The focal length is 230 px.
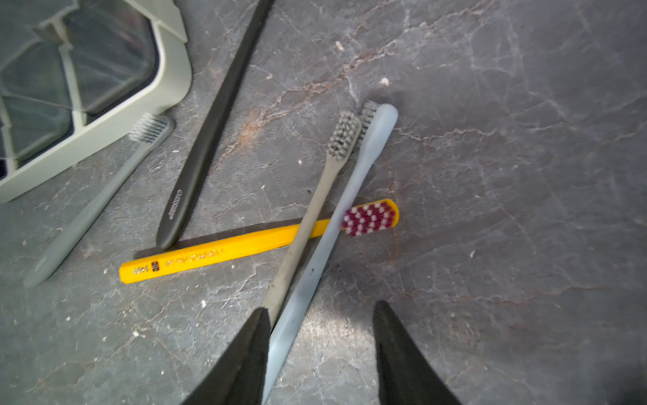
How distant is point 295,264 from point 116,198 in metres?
0.143

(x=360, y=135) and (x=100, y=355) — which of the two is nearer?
(x=360, y=135)

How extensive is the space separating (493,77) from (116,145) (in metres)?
0.232

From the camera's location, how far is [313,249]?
12.4 cm

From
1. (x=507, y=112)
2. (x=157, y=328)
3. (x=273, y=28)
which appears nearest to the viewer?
(x=507, y=112)

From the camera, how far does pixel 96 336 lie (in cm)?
17.1

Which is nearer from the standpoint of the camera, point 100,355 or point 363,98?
point 363,98

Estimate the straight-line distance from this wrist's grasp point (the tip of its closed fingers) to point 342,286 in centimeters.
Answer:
2.8

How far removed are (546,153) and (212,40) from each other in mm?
183

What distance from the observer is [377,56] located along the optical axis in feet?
0.373

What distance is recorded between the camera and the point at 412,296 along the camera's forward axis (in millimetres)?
111

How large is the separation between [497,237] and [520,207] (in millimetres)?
15

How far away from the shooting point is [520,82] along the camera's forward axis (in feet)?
0.321

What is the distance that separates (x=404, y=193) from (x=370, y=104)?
4.4 centimetres

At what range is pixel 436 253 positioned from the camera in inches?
4.25

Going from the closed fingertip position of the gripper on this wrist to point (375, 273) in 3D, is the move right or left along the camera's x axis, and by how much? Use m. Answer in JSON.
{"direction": "right", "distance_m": 0.029}

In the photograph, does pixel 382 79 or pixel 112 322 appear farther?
pixel 112 322

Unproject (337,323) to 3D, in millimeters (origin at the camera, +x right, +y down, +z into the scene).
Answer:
(11, 64, 121)

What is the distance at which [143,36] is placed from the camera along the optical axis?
4.99 inches

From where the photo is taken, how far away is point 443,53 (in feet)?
0.346

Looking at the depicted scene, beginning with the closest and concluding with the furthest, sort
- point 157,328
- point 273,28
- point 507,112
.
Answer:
1. point 507,112
2. point 273,28
3. point 157,328

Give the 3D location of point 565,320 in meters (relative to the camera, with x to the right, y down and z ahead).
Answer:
(0.104, 0.049, 0.095)

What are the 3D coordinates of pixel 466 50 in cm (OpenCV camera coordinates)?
(6.8, -6.2, 10.3)

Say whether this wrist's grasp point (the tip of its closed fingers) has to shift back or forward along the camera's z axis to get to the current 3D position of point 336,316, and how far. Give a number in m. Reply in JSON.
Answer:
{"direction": "forward", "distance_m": 0.026}

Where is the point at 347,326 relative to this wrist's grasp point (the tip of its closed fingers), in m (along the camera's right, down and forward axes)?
(0.015, 0.014, 0.025)

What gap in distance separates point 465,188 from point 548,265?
0.044m

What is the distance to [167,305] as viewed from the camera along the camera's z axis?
0.500ft
